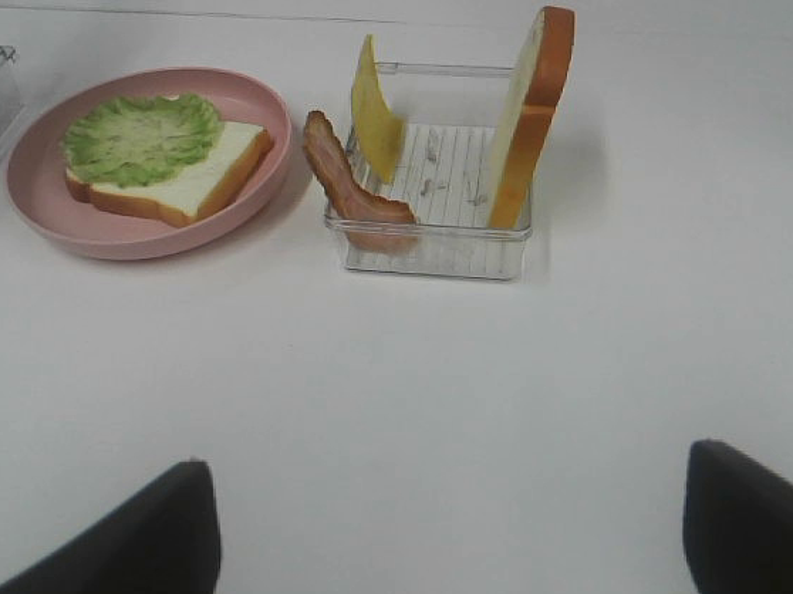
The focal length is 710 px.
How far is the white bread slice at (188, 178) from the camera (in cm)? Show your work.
Real span ≈ 12.4 cm
Endpoints: (95, 206), (261, 157)
Span in the image = √((261 − 95)² + (206 − 157)²) = 173 px
Depth = focal length × real span ÷ span in the image = 710 × 12.4 ÷ 173 = 50.9 cm
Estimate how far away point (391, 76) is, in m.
0.568
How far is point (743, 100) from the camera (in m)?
0.609
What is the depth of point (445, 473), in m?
0.388
